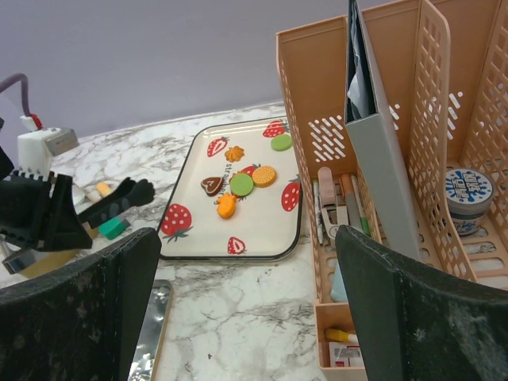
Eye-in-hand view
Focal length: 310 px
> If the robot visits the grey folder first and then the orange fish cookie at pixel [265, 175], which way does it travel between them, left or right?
left
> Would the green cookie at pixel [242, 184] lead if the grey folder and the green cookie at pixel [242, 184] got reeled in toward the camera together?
no
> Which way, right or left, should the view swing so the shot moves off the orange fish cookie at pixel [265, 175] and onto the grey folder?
right
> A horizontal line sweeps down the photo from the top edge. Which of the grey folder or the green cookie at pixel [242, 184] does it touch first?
the grey folder
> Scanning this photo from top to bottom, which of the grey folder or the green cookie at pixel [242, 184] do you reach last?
the green cookie
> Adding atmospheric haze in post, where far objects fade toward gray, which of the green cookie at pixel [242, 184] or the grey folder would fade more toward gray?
the green cookie
